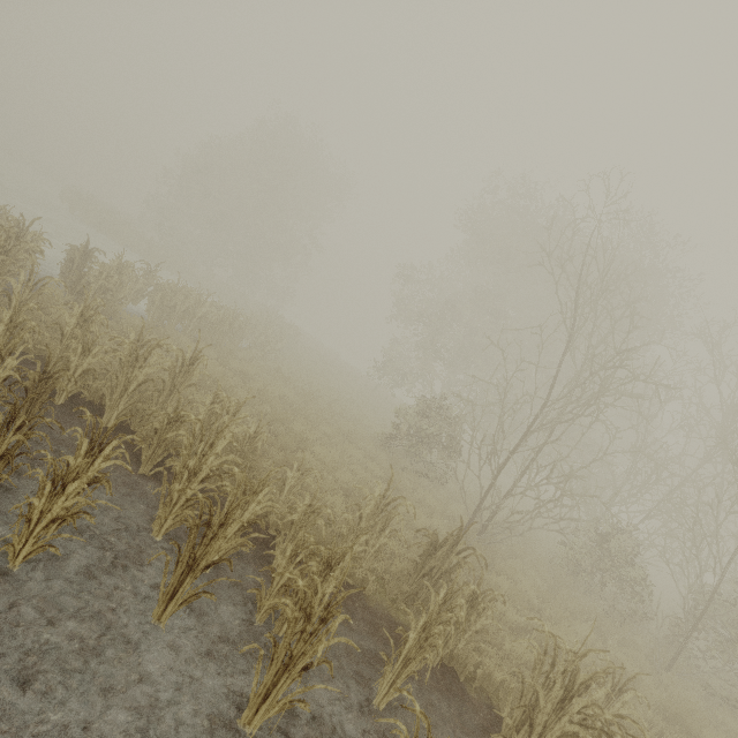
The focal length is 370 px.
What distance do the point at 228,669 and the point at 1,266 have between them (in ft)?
28.0

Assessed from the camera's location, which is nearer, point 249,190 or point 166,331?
point 166,331

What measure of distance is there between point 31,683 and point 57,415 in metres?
4.17

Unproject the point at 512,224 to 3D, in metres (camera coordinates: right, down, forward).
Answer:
(9.87, -9.95, 25.36)

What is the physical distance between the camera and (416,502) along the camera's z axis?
11.0 meters

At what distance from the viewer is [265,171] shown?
29812 mm

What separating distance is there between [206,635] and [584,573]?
1189cm

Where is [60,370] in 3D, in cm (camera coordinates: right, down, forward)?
(-420, 2, 502)

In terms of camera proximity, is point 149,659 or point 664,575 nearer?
point 149,659

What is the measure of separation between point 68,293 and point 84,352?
17.3 ft

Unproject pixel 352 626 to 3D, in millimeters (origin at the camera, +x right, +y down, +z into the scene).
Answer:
(-239, 3683, 5273)

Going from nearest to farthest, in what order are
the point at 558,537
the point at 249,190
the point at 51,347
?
the point at 51,347 < the point at 558,537 < the point at 249,190

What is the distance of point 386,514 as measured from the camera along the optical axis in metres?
6.12

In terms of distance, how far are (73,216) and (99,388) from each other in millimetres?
30900

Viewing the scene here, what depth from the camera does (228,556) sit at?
17.1 feet

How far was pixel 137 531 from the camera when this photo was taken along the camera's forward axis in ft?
15.6

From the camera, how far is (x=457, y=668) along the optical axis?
5613 mm

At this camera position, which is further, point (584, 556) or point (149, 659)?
point (584, 556)

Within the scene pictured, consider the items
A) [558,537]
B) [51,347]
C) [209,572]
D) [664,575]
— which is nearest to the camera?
[209,572]

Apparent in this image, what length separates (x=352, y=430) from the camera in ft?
42.9

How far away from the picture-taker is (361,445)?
1254 cm
